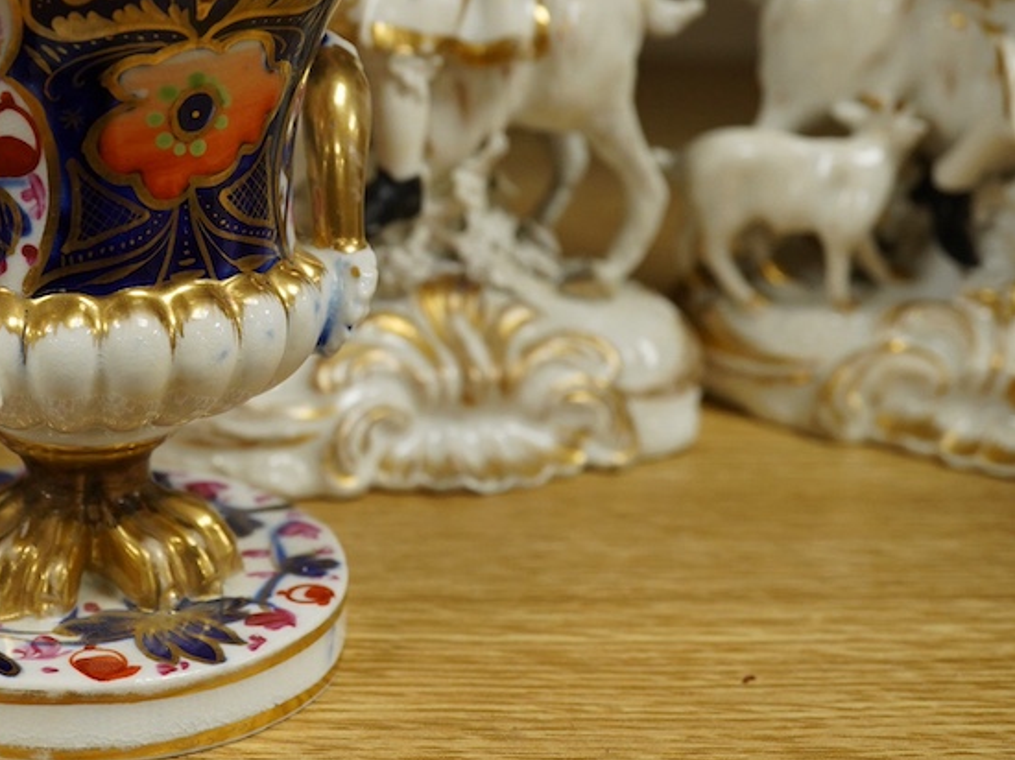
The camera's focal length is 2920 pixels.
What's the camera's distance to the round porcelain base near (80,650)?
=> 401 mm
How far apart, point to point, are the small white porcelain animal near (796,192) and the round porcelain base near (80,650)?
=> 173 mm
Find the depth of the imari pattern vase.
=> 388 mm
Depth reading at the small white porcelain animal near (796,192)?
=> 507 mm
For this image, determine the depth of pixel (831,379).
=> 514 mm
